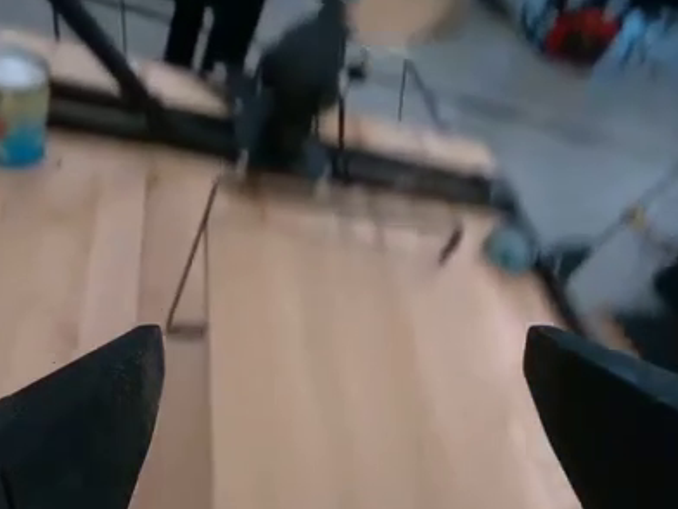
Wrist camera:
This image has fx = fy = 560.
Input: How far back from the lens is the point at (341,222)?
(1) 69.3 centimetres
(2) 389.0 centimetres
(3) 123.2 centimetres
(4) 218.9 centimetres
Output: 1
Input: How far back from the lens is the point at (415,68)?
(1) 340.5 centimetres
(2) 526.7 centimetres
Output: 1
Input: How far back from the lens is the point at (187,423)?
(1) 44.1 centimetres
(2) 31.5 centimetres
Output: 1
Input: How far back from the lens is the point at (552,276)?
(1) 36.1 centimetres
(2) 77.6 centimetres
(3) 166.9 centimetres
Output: 2
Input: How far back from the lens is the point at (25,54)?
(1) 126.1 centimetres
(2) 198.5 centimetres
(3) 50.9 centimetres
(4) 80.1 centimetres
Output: 3
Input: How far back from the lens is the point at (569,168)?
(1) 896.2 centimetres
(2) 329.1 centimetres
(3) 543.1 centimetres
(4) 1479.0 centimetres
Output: 2
